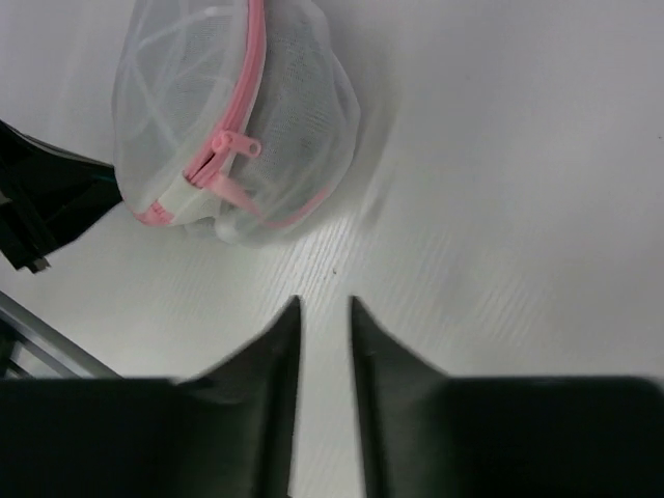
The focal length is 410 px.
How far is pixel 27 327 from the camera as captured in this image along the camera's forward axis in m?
0.377

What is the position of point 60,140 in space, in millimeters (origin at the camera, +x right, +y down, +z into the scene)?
(-237, -96, 352)

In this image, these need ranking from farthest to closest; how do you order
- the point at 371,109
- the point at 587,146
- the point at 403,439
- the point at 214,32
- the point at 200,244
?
1. the point at 200,244
2. the point at 371,109
3. the point at 587,146
4. the point at 214,32
5. the point at 403,439

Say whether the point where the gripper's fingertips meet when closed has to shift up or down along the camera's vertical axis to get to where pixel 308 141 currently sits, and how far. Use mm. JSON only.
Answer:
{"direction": "up", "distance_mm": 77}

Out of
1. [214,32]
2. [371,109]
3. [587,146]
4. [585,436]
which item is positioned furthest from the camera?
[371,109]

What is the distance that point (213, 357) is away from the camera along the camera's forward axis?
1.028ft

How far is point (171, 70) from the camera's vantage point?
198 mm

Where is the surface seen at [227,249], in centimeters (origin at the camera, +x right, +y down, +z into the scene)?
(-7.7, 0.0, 30.4)

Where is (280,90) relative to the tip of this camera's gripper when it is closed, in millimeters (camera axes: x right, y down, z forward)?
(-22, -97, 44)

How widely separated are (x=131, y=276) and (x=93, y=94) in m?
0.156

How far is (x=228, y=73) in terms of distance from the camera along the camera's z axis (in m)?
0.192

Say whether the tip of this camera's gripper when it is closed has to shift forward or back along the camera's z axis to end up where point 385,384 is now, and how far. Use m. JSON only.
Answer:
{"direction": "back", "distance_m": 0.074}

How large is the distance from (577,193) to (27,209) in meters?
0.322

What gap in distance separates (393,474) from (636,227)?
230 millimetres

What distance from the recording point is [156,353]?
13.04 inches

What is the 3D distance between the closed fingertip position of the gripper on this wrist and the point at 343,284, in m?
0.128

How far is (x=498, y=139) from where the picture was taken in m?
0.242

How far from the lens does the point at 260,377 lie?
0.261 ft

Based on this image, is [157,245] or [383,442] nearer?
[383,442]

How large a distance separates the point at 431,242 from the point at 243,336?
0.505 feet

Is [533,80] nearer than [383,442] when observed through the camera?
No

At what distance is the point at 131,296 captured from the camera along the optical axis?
33.7cm

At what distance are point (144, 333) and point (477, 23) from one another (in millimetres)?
331

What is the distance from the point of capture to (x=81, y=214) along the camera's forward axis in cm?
27.3

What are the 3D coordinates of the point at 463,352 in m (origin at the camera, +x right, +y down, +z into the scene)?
(0.084, 0.064, 0.254)
